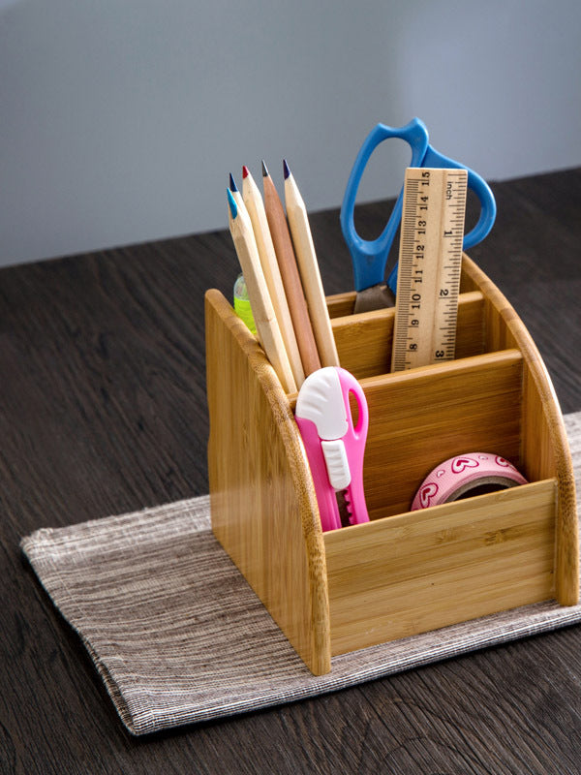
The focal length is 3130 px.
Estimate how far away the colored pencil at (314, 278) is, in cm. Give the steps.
Edges: (287, 168), (330, 367)
Real size parallel to the image plane ≈ 7.7 cm
Apparent size = √((330 − 287)² + (367 − 168)²) = 204 px
Distance from the camera = focal length × real size / apparent size = 3130 × 7.7 / 204 = 118.1 cm
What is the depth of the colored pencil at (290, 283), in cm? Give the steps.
Edges: (263, 164), (312, 373)
Real size parallel to the image plane ≈ 8.1 cm
Apparent size = √((312 − 263)² + (373 − 164)²) = 215 px
Distance from the camera = focal length × real size / apparent size = 3130 × 8.1 / 215 = 117.9 cm
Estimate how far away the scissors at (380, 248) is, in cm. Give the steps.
Edges: (393, 127), (393, 295)
Real size parallel to the image plane ≈ 6.6 cm
Apparent size = 295 − 127 = 168 px
Distance from the camera = focal length × real size / apparent size = 3130 × 6.6 / 168 = 123.0 cm
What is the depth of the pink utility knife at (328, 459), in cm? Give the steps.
Edges: (322, 368), (360, 524)
Real size parallel to the image plane ≈ 6.0 cm
Apparent size = √((360 − 322)² + (524 − 368)²) = 161 px
Distance from the camera = focal length × real size / apparent size = 3130 × 6.0 / 161 = 116.6 cm
